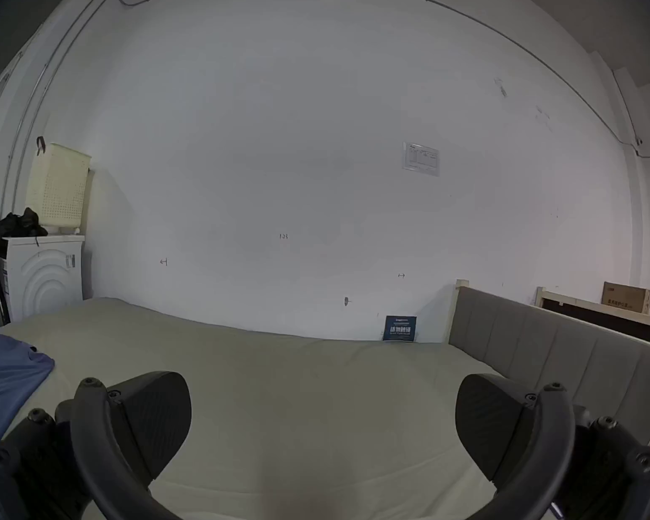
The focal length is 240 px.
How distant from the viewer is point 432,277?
1.182 meters

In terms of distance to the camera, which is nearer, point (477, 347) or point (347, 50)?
point (477, 347)

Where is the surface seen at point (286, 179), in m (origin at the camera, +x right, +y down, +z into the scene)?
(-0.185, -0.385, 1.092)

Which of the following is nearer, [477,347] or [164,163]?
[477,347]

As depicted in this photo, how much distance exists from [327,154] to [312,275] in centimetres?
59.4

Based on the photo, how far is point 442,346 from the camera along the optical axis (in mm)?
1048

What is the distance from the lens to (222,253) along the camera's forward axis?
109.2cm

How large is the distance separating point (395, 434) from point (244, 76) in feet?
5.456

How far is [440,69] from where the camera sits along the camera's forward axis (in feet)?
3.615

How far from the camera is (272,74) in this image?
40.67 inches

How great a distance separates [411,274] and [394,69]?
3.955ft

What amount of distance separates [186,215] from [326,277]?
2.538ft

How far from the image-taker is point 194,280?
3.567 feet

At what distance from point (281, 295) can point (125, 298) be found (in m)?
0.947

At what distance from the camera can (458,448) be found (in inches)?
15.03

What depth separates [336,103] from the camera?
107.7cm

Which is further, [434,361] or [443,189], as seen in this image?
[443,189]

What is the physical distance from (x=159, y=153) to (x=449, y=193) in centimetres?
161.2

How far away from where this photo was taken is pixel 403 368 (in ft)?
2.702

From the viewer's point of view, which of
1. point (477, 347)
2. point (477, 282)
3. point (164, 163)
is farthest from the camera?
point (477, 282)

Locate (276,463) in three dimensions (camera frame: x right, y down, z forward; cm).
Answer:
(-9.6, 40.2, 35.3)

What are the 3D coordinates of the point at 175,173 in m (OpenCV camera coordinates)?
(-0.785, -0.450, 1.042)

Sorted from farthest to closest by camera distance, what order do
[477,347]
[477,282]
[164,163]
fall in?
[477,282], [164,163], [477,347]
